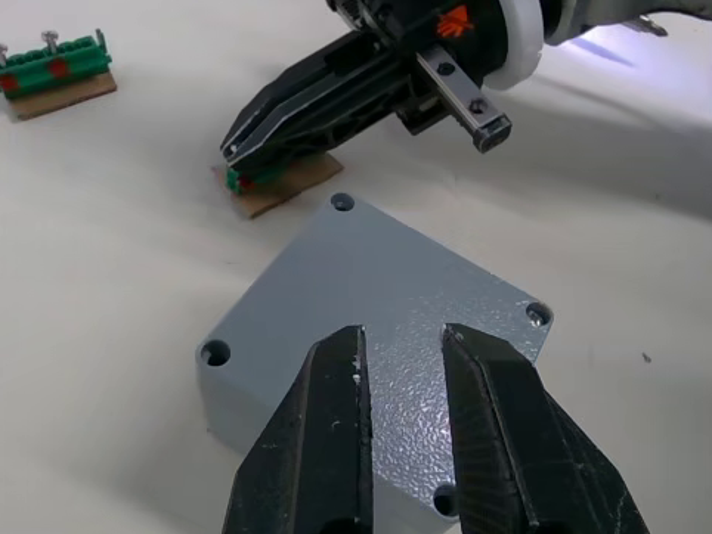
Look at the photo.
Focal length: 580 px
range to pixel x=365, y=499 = 6.0 centimeters
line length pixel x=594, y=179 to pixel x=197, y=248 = 19.3 centimeters
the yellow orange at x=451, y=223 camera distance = Can't see any yellow orange
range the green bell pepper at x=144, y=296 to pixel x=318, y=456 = Can't see any green bell pepper
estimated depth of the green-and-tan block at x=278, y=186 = 24.3 centimeters
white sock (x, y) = Not visible
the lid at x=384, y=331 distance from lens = 16.1 centimeters
